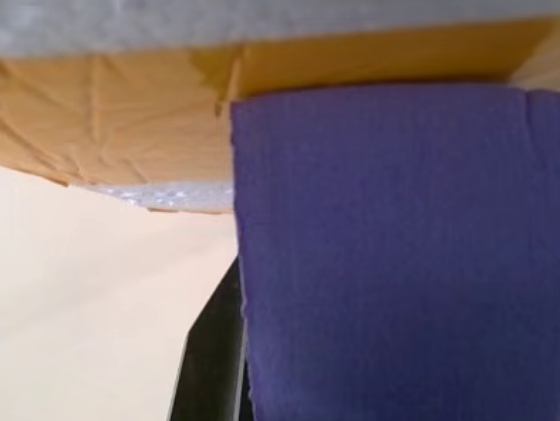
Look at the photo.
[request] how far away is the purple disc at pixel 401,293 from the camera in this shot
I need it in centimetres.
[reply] Around 5.4 centimetres.
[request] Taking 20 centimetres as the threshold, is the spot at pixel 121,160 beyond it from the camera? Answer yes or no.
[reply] No.
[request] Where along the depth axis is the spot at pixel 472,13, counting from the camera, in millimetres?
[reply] Around 44 millimetres.
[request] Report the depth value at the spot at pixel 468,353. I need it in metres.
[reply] Around 0.055 metres.
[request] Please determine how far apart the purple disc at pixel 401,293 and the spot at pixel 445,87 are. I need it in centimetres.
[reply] Around 2.0 centimetres.
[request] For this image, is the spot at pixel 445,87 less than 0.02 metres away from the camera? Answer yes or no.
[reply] No.
